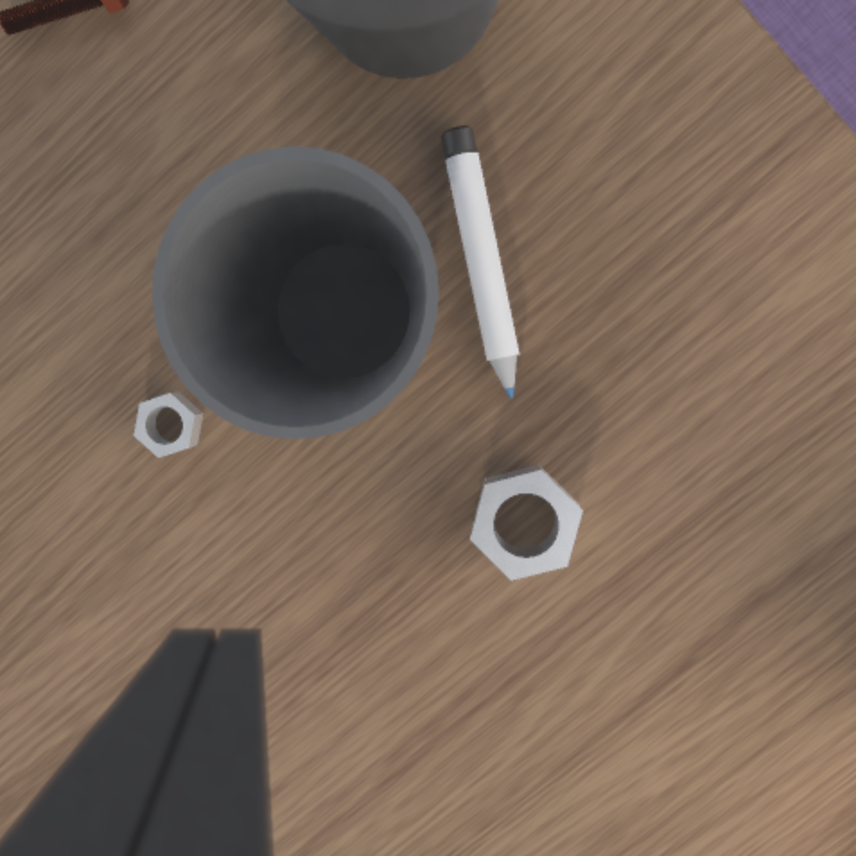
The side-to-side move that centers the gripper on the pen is four centimetres to the right.
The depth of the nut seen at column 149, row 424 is thirty-three centimetres.
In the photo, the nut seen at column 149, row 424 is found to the left of the gripper.
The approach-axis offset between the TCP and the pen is twenty-two centimetres.
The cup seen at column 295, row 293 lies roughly twenty-three centimetres from the fingertips.
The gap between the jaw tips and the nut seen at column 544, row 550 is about twenty-two centimetres.
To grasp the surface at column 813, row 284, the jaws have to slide right.
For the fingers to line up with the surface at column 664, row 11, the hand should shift ten centimetres to the right.
